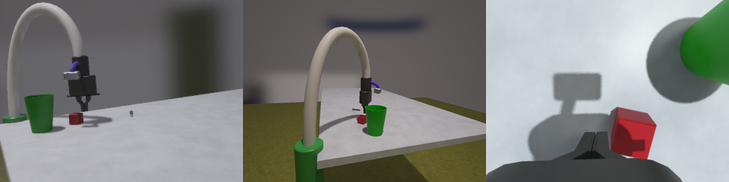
[INFO] range to point [518, 56]: 155 mm
[INFO] the cube located at [632, 133] camera depth: 127 mm
[INFO] point [676, 160] camera distance: 170 mm
